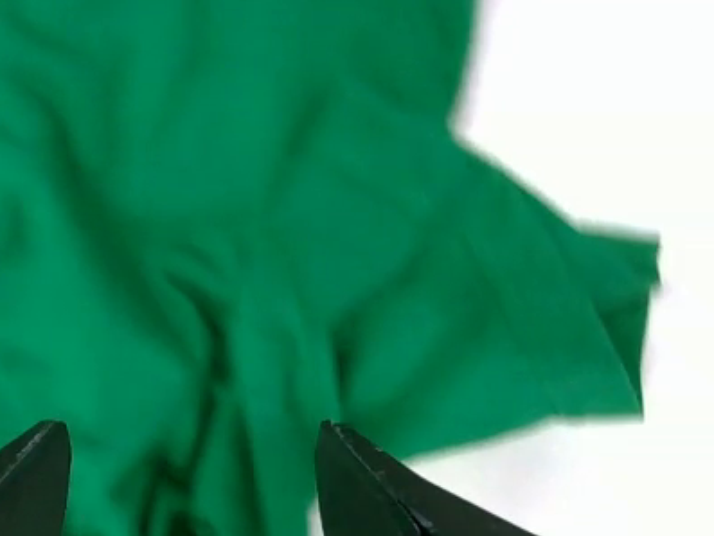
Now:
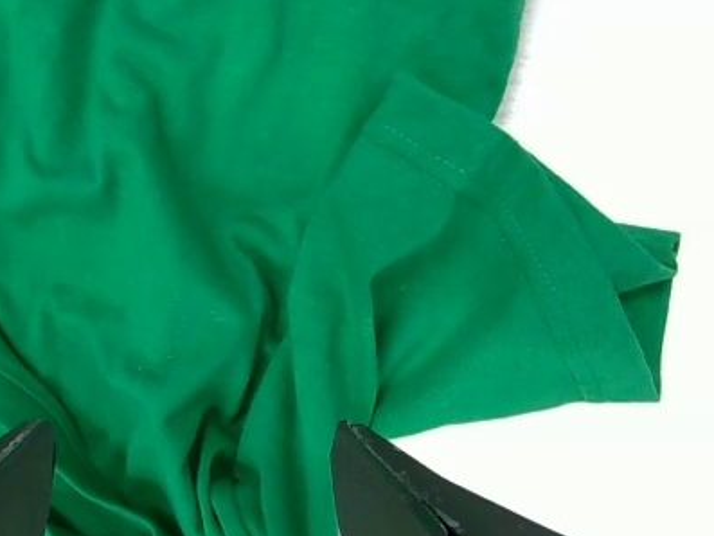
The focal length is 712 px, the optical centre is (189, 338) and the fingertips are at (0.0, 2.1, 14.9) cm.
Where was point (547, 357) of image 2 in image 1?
[523, 380]
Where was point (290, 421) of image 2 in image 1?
[248, 474]
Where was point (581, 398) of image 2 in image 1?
[560, 421]
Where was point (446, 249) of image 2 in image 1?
[409, 277]
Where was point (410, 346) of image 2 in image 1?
[375, 379]
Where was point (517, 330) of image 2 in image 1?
[489, 354]
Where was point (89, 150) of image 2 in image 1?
out of view
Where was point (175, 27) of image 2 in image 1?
[72, 34]
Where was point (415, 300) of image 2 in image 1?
[377, 331]
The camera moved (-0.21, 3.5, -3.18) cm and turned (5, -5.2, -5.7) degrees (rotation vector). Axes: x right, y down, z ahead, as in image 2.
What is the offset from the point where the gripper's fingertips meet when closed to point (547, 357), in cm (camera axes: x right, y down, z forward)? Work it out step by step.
Same point in image 1: (523, 380)
Lens distortion: small
Corrected for the turn = (523, 380) rotated by (-5, 5.2, 5.7) degrees = (600, 485)
Shift in y = 485 - 357 = 128 px
Pixels from centre = 485 - 338 = 147 px
Depth = (focal length · move down - pixels from centre · move ahead) / shift = (712 · 3.5 - 147 · (-3.18)) / 128 = (2492 - (-467.46)) / 128 = 2959.46 / 128 = 23.1 cm
Right of the camera = (x - centre x) · depth / focal length = (547 - 189) · 23.1 / 712 = 11.6 cm
Down from the camera = (y - centre y) · depth / focal length = (357 - 338) · 23.1 / 712 = 0.6 cm
Offset = (right, down, depth) - fingertips = (11.6, 0.6, 23.1) - (0.0, 2.1, 14.9) = (11.6, -1.5, 8.2) cm
Is that point where the fingertips would close? no
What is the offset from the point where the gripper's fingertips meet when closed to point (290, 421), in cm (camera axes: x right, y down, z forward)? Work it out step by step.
Same point in image 1: (248, 474)
Lens distortion: small
Corrected for the turn = (248, 474) rotated by (-5, 5.2, 5.7) degrees = (298, 550)
Shift in y = 550 - 421 = 129 px
Pixels from centre = 550 - 338 = 212 px
Depth = (focal length · move down - pixels from centre · move ahead) / shift = (712 · 3.5 - 212 · (-3.18)) / 129 = (2492 - (-674.16)) / 129 = 3166.16 / 129 = 24.5 cm
Right of the camera = (x - centre x) · depth / focal length = (290 - 189) · 24.5 / 712 = 3.5 cm
Down from the camera = (y - centre y) · depth / focal length = (421 - 338) · 24.5 / 712 = 2.9 cm
Offset = (right, down, depth) - fingertips = (3.5, 2.9, 24.5) - (0.0, 2.1, 14.9) = (3.5, 0.8, 9.6) cm
Is that point where the fingertips would close? no
